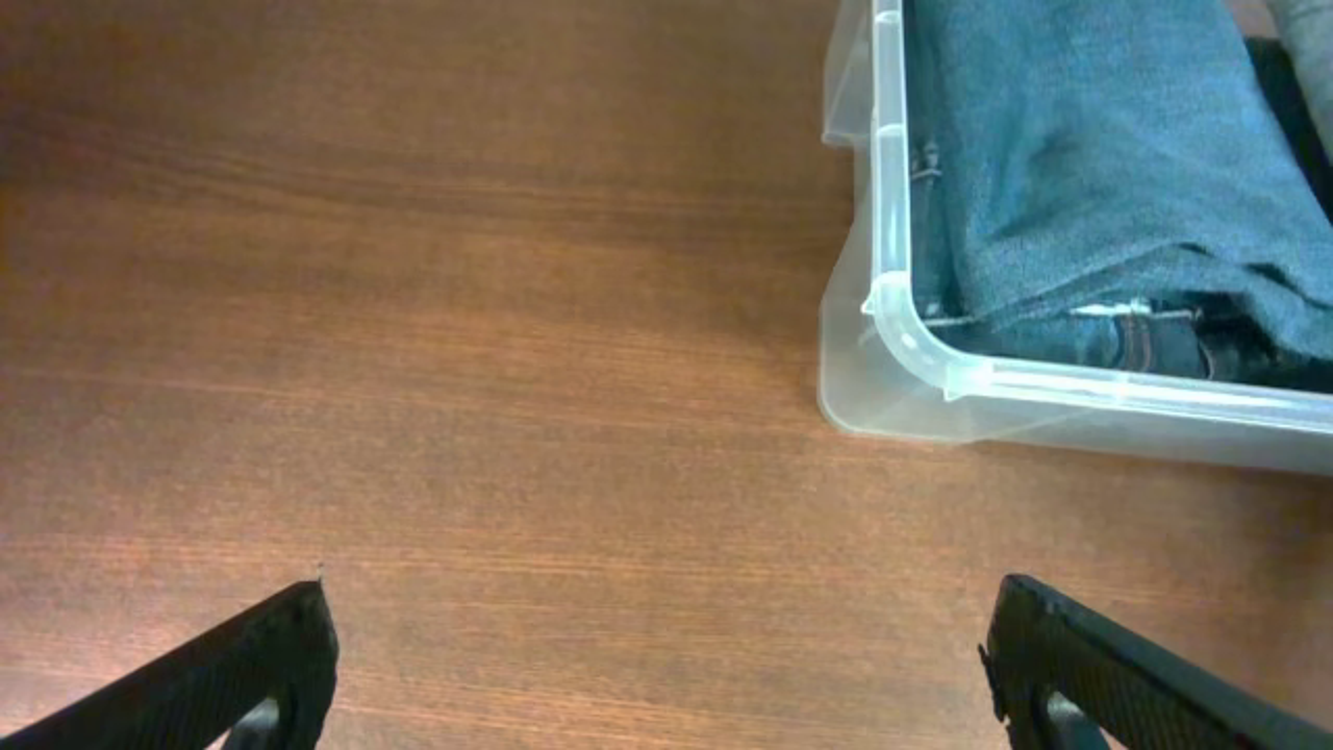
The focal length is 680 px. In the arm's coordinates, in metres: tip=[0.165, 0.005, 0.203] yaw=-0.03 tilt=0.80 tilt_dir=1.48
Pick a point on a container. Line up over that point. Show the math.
Container: at (913, 388)
Spot straight below the gripper: (631, 615)
Gap right in the image: about 0.085 m
Gap up in the image: about 0.069 m
Image right, in the arm's axes = (cos(yaw), sin(yaw)) = (cos(-0.03), sin(-0.03)) = (1.000, -0.030)
Image up, in the arm's axes = (-sin(yaw), cos(yaw)) = (0.030, 1.000)
Move = gap right * image right + gap up * image up = 0.085 * (1.000, -0.030) + 0.069 * (0.030, 1.000) = (0.087, 0.066) m
New position = tip + move = (0.165, 0.005) + (0.087, 0.066) = (0.252, 0.071) m
Length of the move = sqrt(0.087^2 + 0.066^2) = 0.109 m
Lined up before moving (within 0.02 m)? 0.109 >= 0.02, so no
